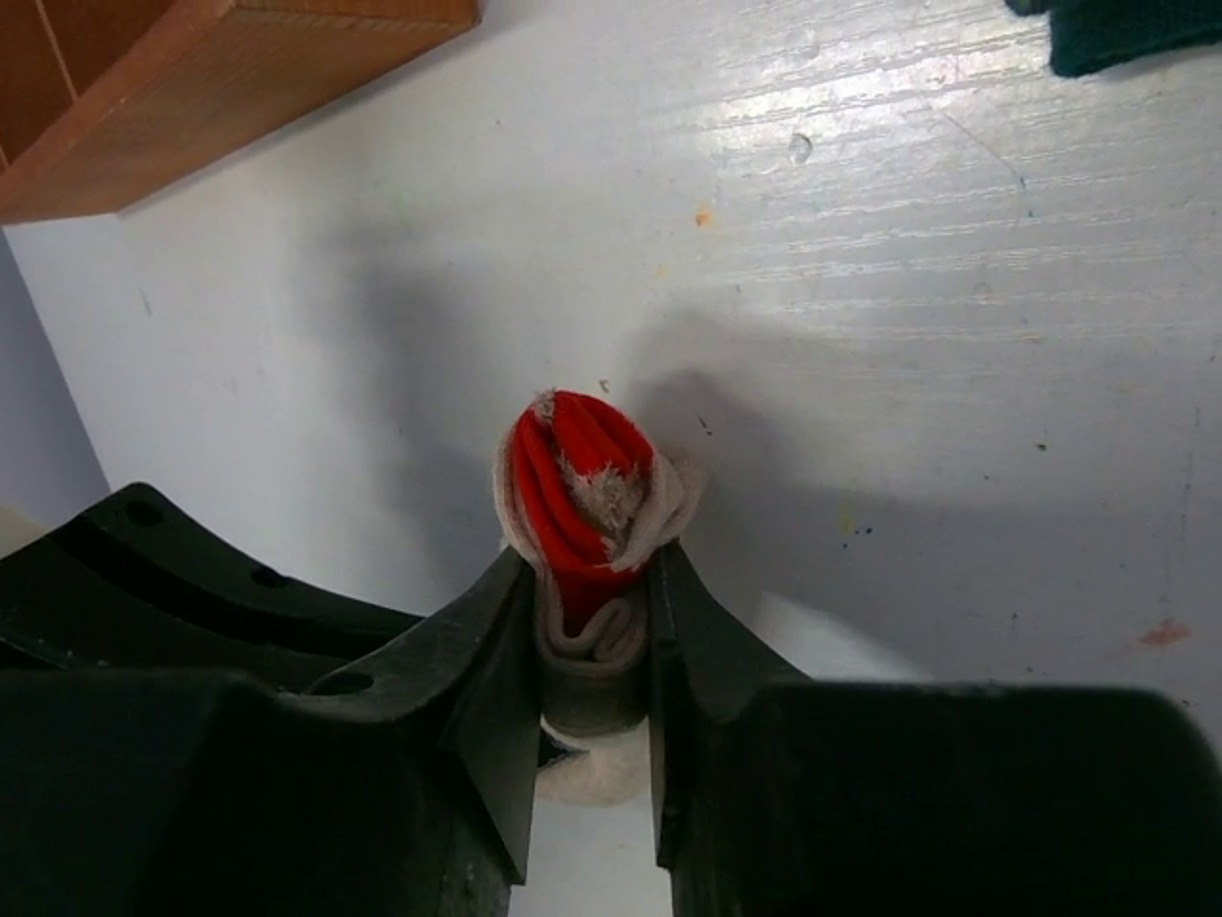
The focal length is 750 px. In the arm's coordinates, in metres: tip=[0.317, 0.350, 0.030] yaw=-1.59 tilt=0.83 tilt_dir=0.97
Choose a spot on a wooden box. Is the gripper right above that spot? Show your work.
Wooden box: pixel (125, 94)
Where the gripper would land: (658, 513)
Error right in the picture ≈ -0.101 m
Error up in the picture ≈ 0.082 m
Picture right, in the arm's axes = (cos(yaw), sin(yaw)) = (cos(-1.59), sin(-1.59)) = (-0.019, -1.000)
Picture up, in the arm's axes = (-sin(yaw), cos(yaw)) = (1.000, -0.019)
Move = error right × picture right + error up × picture up = -0.101 × (-0.019, -1.000) + 0.082 × (1.000, -0.019) = (0.084, 0.099) m
New position = tip + move = (0.317, 0.350) + (0.084, 0.099) = (0.401, 0.449) m
Length of the move = √(0.084² + 0.099²) = 0.130 m
Lined up (within 0.02 m)? 0.130 ≥ 0.02, so no
